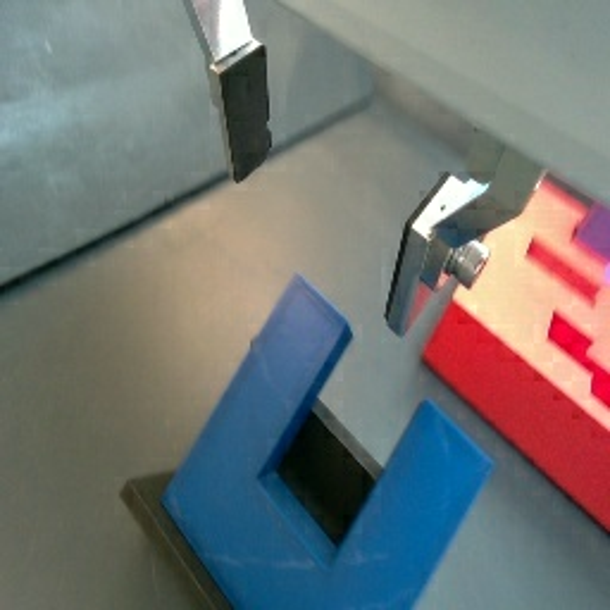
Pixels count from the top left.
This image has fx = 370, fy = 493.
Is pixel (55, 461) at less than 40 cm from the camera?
Yes.
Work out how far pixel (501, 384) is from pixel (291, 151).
277 mm.
